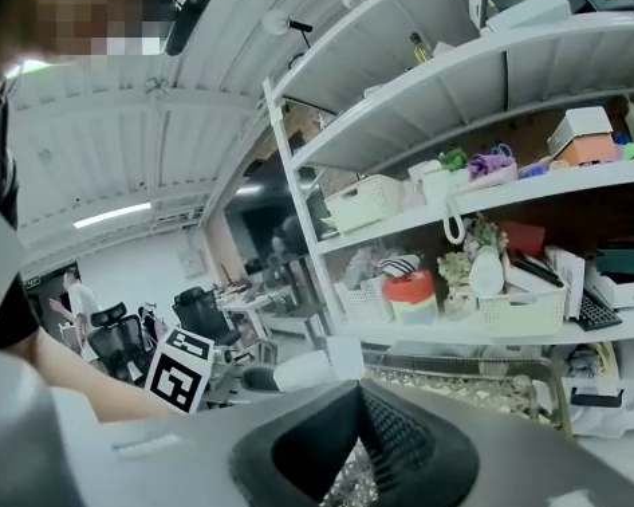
> What distance separates pixel 259,231 from the camera in m?
1.62
> What distance separates pixel 217,247 from the camera in m?
4.17
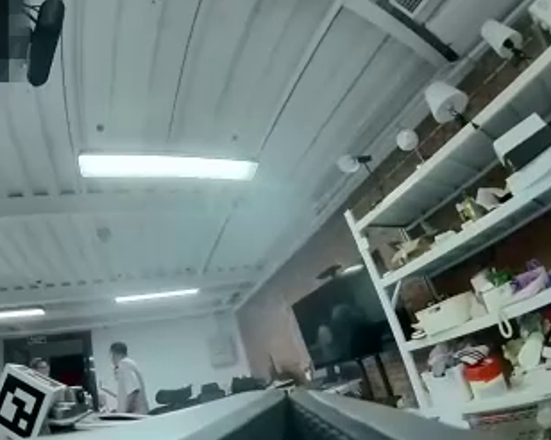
> What distance separates pixel 276,43 from the camera in m?
1.60
> What distance separates pixel 129,397 from the camera in m?
1.95
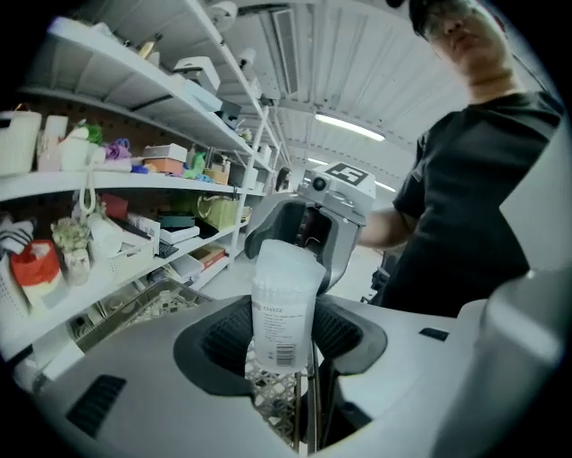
> What distance separates pixel 258,182 from the camera in m?
1.97
> What distance separates pixel 246,128 from the camera in m?
1.53
